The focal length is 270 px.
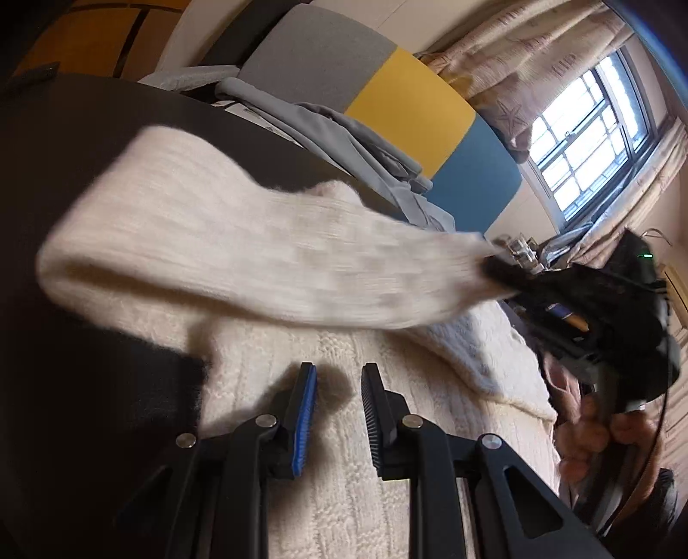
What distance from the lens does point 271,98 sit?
0.539 metres

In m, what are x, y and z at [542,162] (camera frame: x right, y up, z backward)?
(1.210, 0.810, -1.058)

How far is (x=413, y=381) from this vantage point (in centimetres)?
16.3

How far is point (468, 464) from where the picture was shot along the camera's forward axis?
62 millimetres

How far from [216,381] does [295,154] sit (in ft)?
0.991

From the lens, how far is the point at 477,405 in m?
0.185

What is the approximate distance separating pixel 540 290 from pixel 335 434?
15.9 cm

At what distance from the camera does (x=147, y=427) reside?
0.253ft

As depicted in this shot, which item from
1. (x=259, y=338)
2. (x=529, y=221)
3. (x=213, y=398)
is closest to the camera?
(x=213, y=398)

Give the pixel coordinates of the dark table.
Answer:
(78, 142)

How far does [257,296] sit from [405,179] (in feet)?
2.526

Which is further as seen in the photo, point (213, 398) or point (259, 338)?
point (259, 338)

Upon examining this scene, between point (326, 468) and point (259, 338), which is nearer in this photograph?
point (326, 468)

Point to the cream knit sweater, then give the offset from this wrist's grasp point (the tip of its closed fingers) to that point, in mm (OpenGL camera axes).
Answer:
[353, 430], offset (8, -31, 9)

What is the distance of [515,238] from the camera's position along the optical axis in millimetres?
1281

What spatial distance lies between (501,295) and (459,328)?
7.1 cm

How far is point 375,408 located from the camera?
88 millimetres

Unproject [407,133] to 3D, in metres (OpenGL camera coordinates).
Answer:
(0.228, 0.550, -0.733)

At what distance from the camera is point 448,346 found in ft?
0.618

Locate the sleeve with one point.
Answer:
[241, 254]
